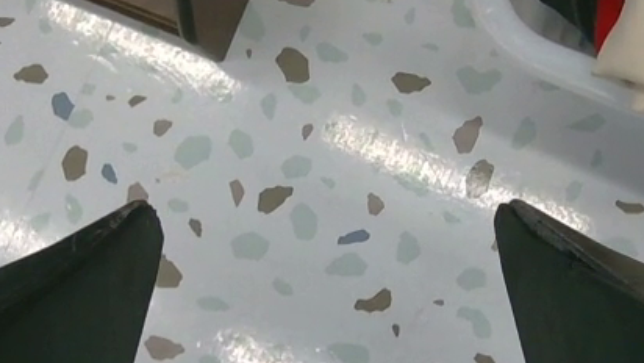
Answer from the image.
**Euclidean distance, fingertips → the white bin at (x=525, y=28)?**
about 11.1 centimetres

